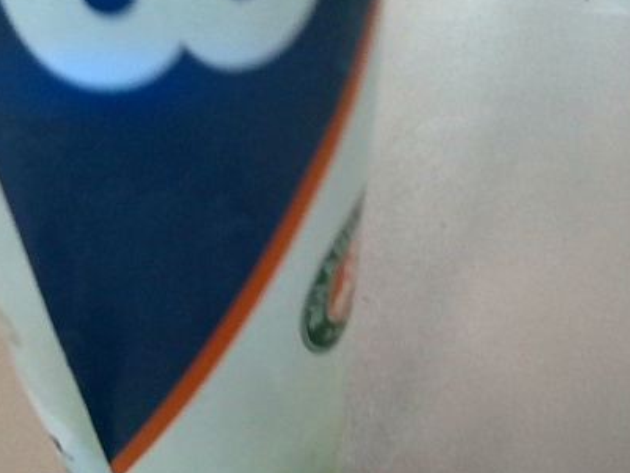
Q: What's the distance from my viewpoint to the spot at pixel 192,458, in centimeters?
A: 10.8 cm
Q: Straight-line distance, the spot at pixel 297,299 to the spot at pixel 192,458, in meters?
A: 0.038 m
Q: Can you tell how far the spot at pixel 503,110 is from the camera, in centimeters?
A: 37.9 cm
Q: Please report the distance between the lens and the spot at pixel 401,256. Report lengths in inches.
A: 11.0 in
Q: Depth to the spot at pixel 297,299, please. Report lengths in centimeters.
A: 9.8 cm
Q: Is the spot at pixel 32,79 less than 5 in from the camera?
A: Yes
